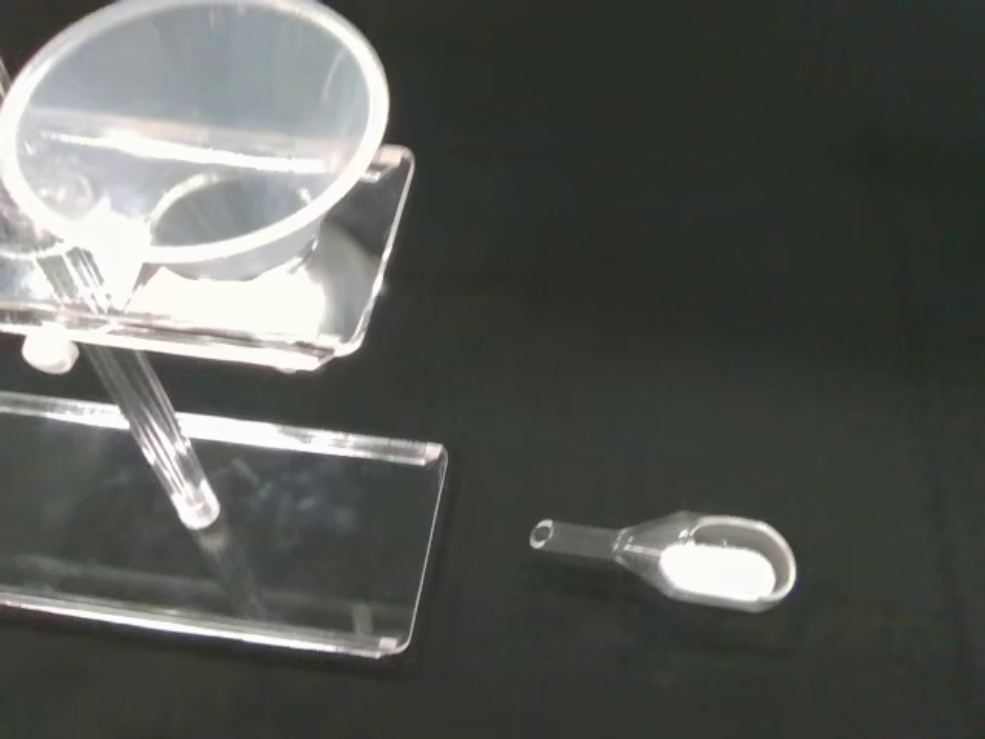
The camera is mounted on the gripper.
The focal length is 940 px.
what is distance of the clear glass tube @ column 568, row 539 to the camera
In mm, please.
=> Approx. 391 mm
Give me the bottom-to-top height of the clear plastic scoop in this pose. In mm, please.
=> Approx. 26 mm
